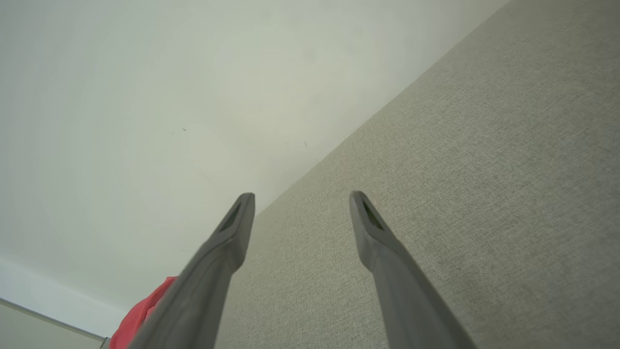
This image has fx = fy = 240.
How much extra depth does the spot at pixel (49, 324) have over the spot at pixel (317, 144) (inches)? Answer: 9.7
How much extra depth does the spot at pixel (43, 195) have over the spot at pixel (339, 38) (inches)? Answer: 9.1
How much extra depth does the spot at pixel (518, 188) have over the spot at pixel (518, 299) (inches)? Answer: 1.2
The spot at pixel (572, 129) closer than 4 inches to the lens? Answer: No.
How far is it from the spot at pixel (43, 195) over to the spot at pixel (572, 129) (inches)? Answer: 46.1
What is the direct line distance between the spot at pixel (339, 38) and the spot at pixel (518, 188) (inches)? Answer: 17.8
